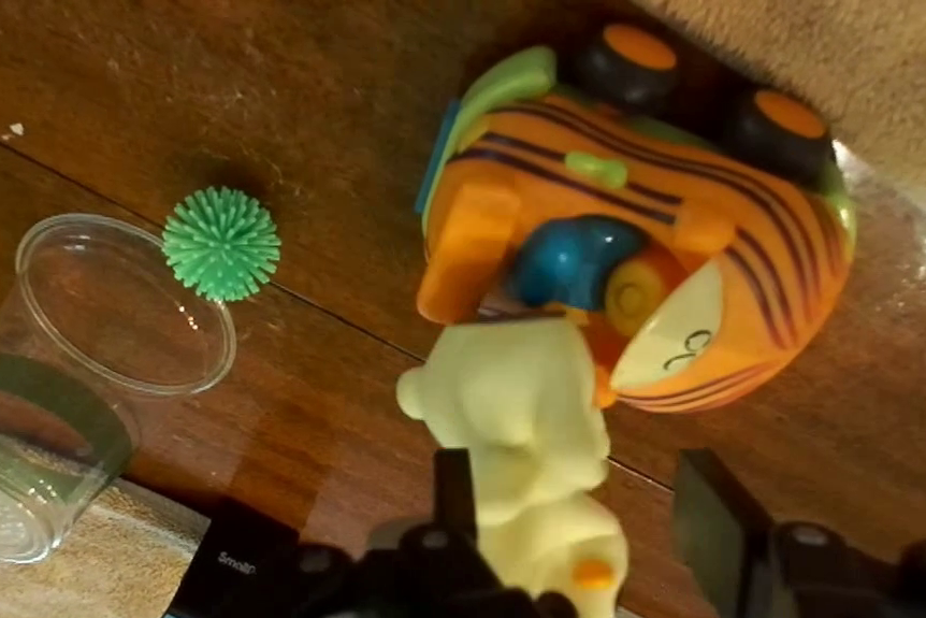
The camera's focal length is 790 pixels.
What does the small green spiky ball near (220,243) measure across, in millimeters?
37mm
